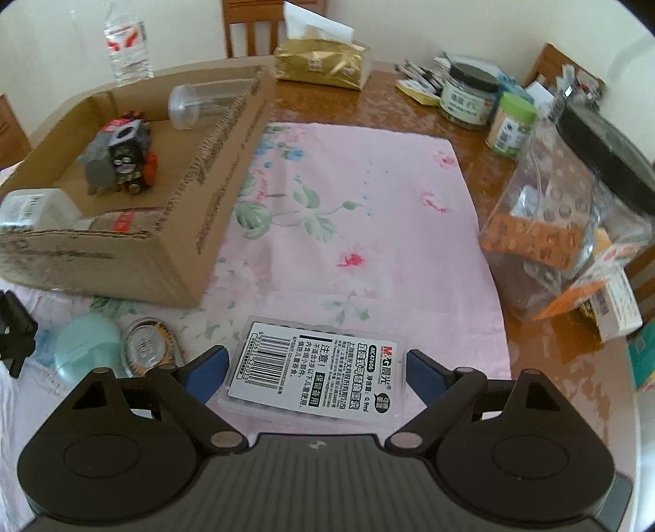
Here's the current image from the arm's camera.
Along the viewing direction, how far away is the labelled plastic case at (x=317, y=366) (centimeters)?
~17.3 centimetres

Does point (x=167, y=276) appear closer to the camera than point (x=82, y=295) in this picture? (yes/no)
yes

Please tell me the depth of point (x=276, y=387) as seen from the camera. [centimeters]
~16.6 centimetres

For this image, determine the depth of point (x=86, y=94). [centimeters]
~45.0 centimetres

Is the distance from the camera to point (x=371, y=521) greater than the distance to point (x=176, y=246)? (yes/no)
no

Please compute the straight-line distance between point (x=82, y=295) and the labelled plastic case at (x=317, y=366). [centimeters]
~19.3 centimetres

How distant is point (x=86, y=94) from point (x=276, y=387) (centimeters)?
~76.4 centimetres

